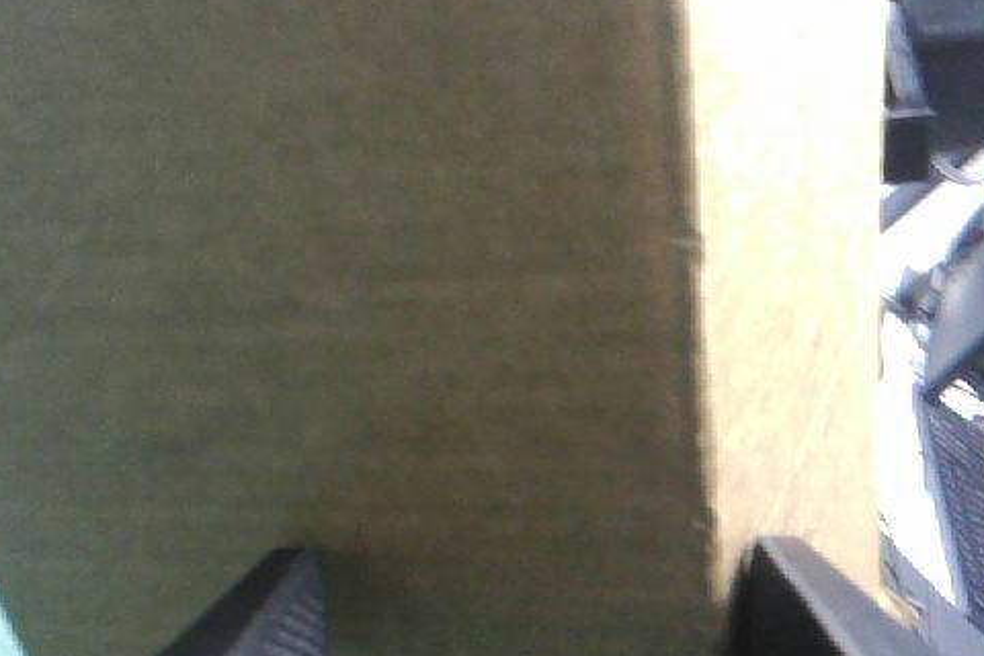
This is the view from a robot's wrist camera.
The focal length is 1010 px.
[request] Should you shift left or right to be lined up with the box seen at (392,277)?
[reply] To center on the box seen at (392,277), the arm must translate left.
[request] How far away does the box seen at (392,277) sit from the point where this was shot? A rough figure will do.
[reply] The box seen at (392,277) has a depth from the camera of 101 mm.
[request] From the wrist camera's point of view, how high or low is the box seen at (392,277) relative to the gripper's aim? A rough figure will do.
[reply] Aligning the fingers with the box seen at (392,277), as seen in the wrist camera, takes a vertical move of 43 mm up.
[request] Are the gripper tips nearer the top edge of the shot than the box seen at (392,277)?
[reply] No.
